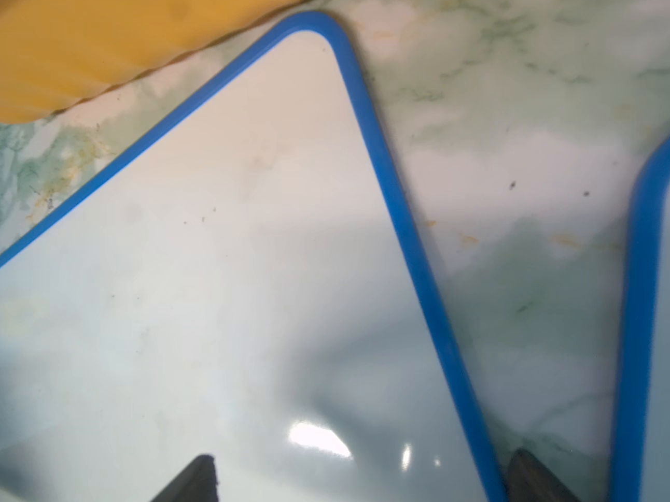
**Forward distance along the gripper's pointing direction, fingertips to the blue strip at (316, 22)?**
approx. 8.1 cm

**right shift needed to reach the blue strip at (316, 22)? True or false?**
false

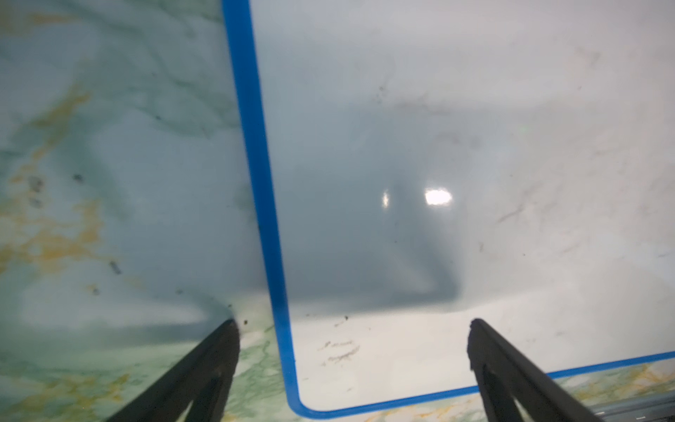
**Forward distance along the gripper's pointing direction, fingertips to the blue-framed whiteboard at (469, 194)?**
approx. 1.3 cm

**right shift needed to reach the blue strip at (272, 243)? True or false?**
false

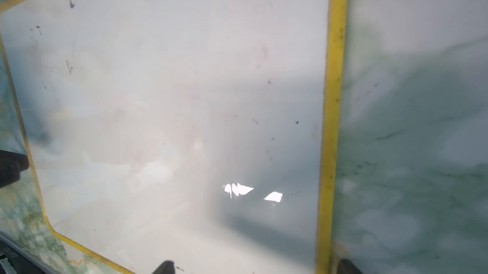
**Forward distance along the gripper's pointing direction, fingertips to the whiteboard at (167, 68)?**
approx. 6.3 cm

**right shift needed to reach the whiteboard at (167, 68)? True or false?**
false

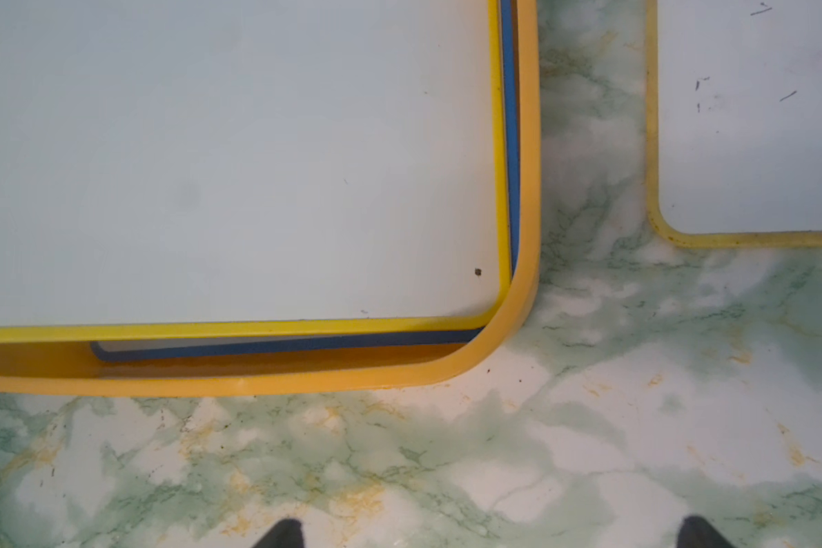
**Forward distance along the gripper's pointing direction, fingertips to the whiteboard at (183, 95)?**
approx. 13.4 cm

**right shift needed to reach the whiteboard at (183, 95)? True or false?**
false

